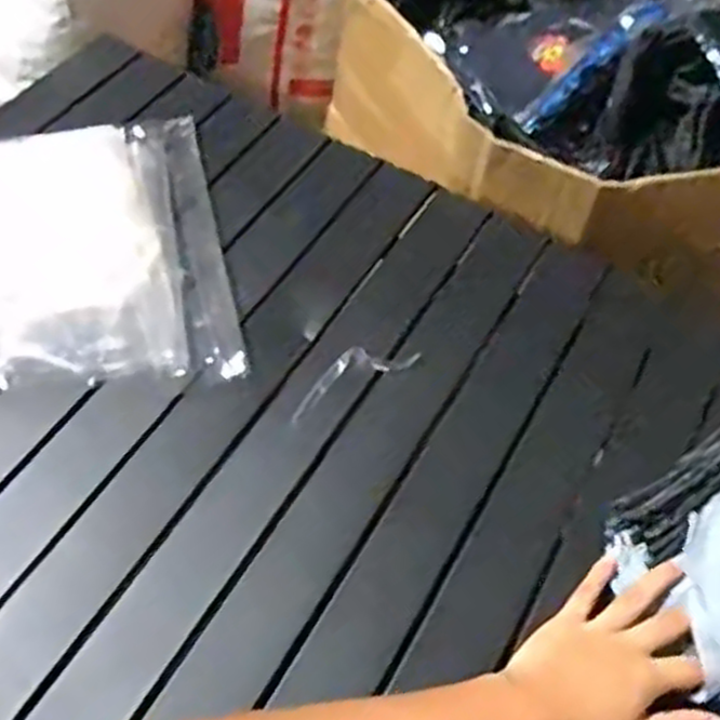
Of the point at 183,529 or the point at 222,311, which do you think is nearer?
the point at 183,529

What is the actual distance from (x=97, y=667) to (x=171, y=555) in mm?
81

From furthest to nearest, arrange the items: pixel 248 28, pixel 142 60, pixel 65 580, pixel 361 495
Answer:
pixel 248 28 → pixel 142 60 → pixel 361 495 → pixel 65 580

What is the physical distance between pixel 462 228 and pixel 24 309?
38.5 cm

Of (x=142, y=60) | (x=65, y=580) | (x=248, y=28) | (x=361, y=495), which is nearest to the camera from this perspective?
(x=65, y=580)

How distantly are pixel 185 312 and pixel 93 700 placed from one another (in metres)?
0.293

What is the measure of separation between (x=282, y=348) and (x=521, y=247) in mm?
240

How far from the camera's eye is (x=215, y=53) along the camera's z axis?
1036 millimetres

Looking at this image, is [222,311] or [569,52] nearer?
[222,311]

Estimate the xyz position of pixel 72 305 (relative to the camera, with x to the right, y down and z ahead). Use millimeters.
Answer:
(-236, -45, 652)

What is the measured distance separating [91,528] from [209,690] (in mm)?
132

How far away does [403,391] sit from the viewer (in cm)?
62.2

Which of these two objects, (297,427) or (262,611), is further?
(297,427)

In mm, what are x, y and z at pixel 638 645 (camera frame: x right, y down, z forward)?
(172, 177, 499)

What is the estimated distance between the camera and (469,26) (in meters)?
0.939

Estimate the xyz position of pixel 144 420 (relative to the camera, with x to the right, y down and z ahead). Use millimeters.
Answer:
(-161, 45, 593)

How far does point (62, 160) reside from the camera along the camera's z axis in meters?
0.728

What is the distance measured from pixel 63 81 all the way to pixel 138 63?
8.0 centimetres

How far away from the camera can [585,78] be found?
2.586 feet

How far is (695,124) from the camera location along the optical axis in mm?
749

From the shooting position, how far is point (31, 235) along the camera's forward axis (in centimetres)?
68.2

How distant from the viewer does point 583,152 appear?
31.88 inches

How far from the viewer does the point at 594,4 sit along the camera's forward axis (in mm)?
909
